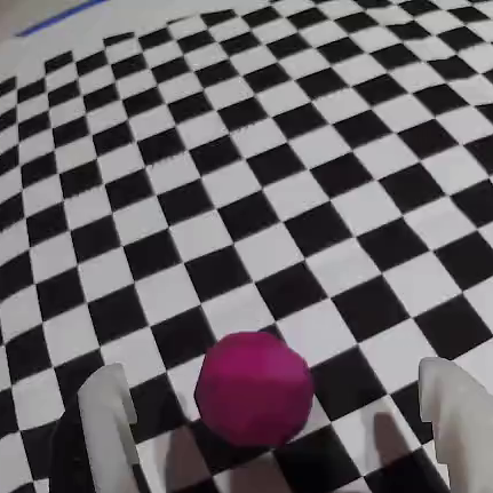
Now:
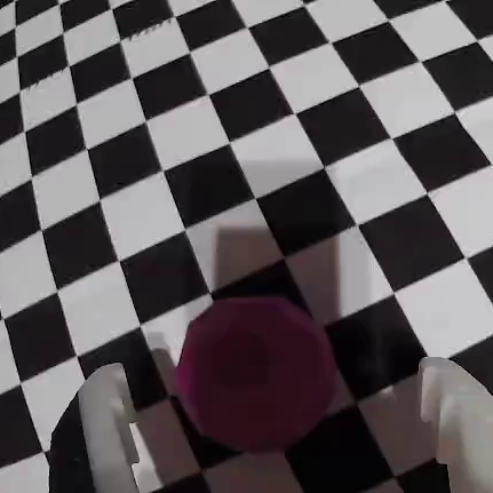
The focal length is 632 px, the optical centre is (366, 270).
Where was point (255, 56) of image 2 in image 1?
[251, 181]
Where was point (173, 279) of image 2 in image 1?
[192, 338]
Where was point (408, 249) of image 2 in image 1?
[368, 313]
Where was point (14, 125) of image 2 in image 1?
[59, 226]
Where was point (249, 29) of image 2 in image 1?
[246, 160]
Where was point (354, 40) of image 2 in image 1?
[326, 167]
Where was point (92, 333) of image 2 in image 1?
[127, 377]
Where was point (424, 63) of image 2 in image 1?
[380, 181]
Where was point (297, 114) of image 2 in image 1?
[284, 223]
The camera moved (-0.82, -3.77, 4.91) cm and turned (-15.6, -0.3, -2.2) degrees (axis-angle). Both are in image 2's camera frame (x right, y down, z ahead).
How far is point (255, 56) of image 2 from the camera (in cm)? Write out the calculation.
In image 1: (251, 181)
Lens distortion: too large to triangulate
Depth by eye ≈ 18.2 cm
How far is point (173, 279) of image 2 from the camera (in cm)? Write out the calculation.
In image 1: (192, 338)
Lens distortion: too large to triangulate
Depth by eye ≈ 15.6 cm
